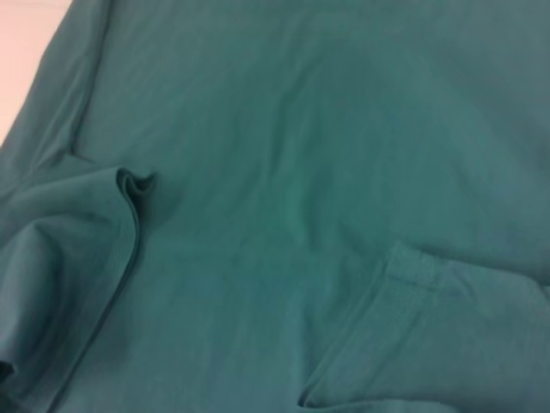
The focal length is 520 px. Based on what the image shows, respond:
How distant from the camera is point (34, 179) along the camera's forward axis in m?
0.37

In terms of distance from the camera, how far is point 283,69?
1.159 ft

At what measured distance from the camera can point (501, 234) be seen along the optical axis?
254mm

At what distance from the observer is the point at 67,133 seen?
38.0 centimetres

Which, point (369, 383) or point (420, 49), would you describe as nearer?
point (369, 383)

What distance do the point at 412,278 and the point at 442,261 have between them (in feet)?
0.06

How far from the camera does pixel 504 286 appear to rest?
24.0cm

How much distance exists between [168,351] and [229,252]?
0.06 meters

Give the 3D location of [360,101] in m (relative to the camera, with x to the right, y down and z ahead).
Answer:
(0.050, -0.066, 0.321)

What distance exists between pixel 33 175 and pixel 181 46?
0.14 meters

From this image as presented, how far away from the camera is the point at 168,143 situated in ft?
1.15

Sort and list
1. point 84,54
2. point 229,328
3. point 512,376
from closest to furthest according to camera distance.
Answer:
1. point 512,376
2. point 229,328
3. point 84,54

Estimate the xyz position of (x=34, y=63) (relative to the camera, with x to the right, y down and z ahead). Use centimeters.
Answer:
(-20.4, -12.1, 43.8)

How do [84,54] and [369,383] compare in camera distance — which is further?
[84,54]

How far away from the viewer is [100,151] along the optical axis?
0.36 m

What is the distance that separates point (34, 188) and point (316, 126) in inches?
7.75

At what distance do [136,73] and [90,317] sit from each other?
0.618 feet

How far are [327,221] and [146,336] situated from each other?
117 millimetres

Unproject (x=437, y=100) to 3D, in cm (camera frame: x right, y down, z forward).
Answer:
(9.2, -6.3, 30.5)

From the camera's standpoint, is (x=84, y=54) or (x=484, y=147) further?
(x=84, y=54)

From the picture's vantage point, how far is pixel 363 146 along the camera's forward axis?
0.997ft

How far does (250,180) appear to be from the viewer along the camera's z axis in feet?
1.03

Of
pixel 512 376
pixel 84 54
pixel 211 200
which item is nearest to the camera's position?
pixel 512 376
